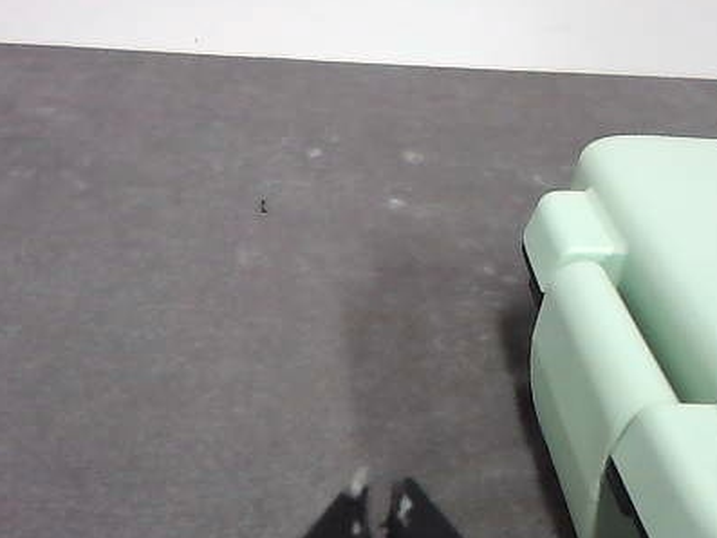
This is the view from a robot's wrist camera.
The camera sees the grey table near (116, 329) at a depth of 0.351 m.
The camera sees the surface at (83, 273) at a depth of 0.388 m.
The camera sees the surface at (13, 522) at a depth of 0.259 m.
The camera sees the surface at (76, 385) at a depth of 0.317 m.
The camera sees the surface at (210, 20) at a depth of 0.676 m.
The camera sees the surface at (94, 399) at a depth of 0.310 m.
